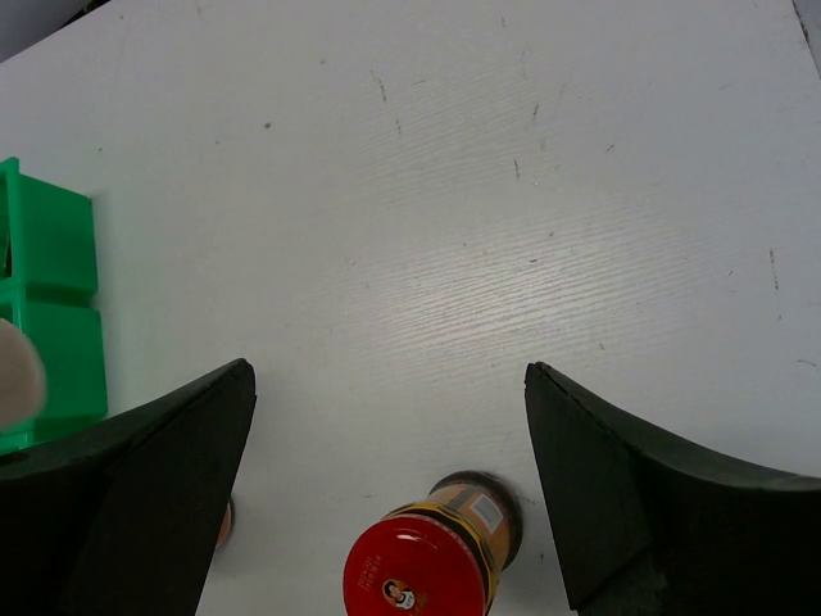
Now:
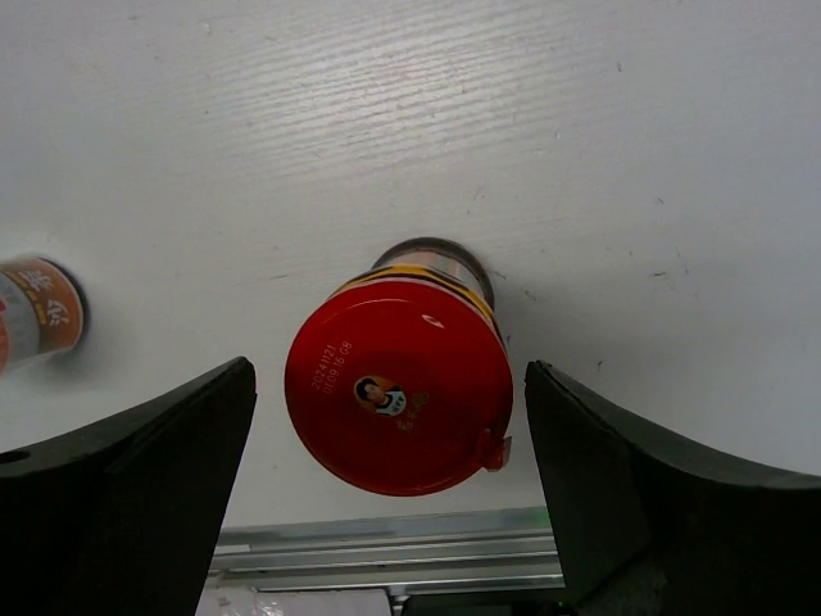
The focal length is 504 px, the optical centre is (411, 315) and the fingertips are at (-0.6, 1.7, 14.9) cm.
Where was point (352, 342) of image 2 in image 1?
[381, 555]
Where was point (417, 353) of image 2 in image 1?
[421, 566]
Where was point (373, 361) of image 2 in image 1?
[395, 569]
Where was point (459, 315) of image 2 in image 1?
[450, 543]
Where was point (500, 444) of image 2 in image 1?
out of view
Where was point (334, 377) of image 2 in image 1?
[371, 579]
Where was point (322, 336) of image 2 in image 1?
[365, 551]
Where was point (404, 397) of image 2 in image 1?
[413, 596]
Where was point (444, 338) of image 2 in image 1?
[439, 558]
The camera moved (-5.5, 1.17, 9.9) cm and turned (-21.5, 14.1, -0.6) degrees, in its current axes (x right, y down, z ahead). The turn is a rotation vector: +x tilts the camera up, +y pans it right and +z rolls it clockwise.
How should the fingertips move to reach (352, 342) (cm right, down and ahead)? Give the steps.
Same point in image 1: (381, 555)
Lens distortion: small
With the camera's turn undone = (381, 555) rotated by (21.5, -14.1, 0.6) degrees = (259, 354)
Parallax in x = 259 − 352 = -93 px
Pixels from centre = 259 − 411 = -152 px
Depth = (focal length × move right − pixels from centre × move ahead) / parallax = (504 × (-5.5) − (-152) × 9.9) / (-93) = (-2772 − (-1504.8)) / (-93) = -1267.2 / (-93) = 13.6 cm
Right of the camera = (x − centre x) × depth / focal length = (352 − 411) × 13.6 / 504 = -1.6 cm
Down from the camera = (y − centre y) × depth / focal length = (342 − 315) × 13.6 / 504 = 0.7 cm
Offset = (right, down, depth) − fingertips = (-1.6, 0.7, 13.6) − (-0.6, 1.7, 14.9) = (-1.0, -1.0, -1.3) cm
Between the fingers? maybe
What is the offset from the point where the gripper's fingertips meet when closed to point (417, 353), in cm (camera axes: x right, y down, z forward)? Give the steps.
Same point in image 1: (421, 566)
Lens distortion: small
With the camera's turn undone = (421, 566) rotated by (21.5, -14.1, 0.6) degrees = (298, 361)
Parallax in x = 298 − 417 = -119 px
Pixels from centre = 298 − 411 = -113 px
Depth = (focal length × move right − pixels from centre × move ahead) / parallax = (504 × (-5.5) − (-113) × 9.9) / (-119) = (-2772 − (-1118.7)) / (-119) = -1653.3 / (-119) = 13.9 cm
Right of the camera = (x − centre x) × depth / focal length = (417 − 411) × 13.9 / 504 = 0.2 cm
Down from the camera = (y − centre y) × depth / focal length = (353 − 315) × 13.9 / 504 = 1.0 cm
Offset = (right, down, depth) − fingertips = (0.2, 1.0, 13.9) − (-0.6, 1.7, 14.9) = (0.8, -0.7, -1.0) cm
Between the fingers? maybe
